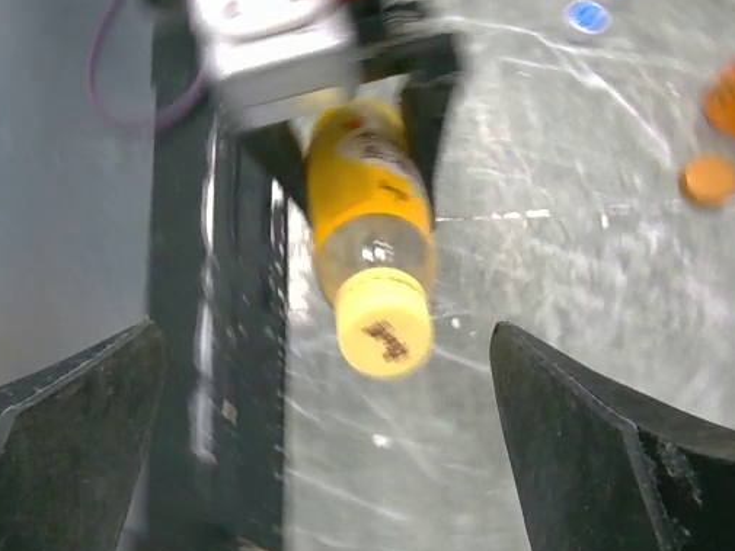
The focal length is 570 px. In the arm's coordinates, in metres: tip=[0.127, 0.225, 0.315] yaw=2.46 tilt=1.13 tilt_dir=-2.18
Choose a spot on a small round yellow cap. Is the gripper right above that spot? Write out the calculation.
Small round yellow cap: at (383, 311)
Going straight down, the gripper lands at: (344, 346)
Error right in the picture ≈ 0.013 m
Error up in the picture ≈ 0.009 m
Picture right, in the arm's axes = (cos(yaw), sin(yaw)) = (cos(2.46), sin(2.46)) = (-0.777, 0.630)
Picture up, in the arm's axes = (-sin(yaw), cos(yaw)) = (-0.630, -0.777)
Move = error right × picture right + error up × picture up = 0.013 × (-0.777, 0.630) + 0.009 × (-0.630, -0.777) = (-0.016, 0.001) m
New position = tip + move = (0.127, 0.225) + (-0.016, 0.001) = (0.111, 0.226) m
Distance to move = √((-0.016)² + 0.001²) = 0.016 m
Lined up (within 0.02 m)? 0.016 < 0.02, so yes
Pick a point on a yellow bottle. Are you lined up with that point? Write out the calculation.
Yellow bottle: at (367, 195)
Going straight down, the gripper lands at: (344, 346)
Error right in the picture ≈ 0.004 m
Error up in the picture ≈ 0.062 m
Picture right, in the arm's axes = (cos(yaw), sin(yaw)) = (cos(2.46), sin(2.46)) = (-0.777, 0.630)
Picture up, in the arm's axes = (-sin(yaw), cos(yaw)) = (-0.630, -0.777)
Move = error right × picture right + error up × picture up = 0.004 × (-0.777, 0.630) + 0.062 × (-0.630, -0.777) = (-0.042, -0.046) m
New position = tip + move = (0.127, 0.225) + (-0.042, -0.046) = (0.085, 0.179) m
Distance to move = √((-0.042)² + (-0.046)²) = 0.062 m
Lined up (within 0.02 m)? 0.062 ≥ 0.02, so no
